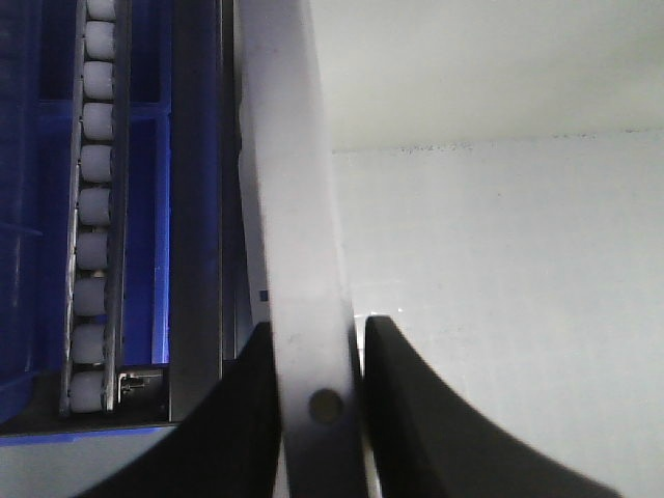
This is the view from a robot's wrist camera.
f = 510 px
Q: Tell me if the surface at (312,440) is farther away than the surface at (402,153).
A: no
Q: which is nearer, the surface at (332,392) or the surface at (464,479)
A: surface at (464,479)
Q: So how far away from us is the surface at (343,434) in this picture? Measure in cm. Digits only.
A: 8.7
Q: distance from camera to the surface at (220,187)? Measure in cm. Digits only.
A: 36.3
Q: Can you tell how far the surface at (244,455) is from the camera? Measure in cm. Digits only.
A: 6.9
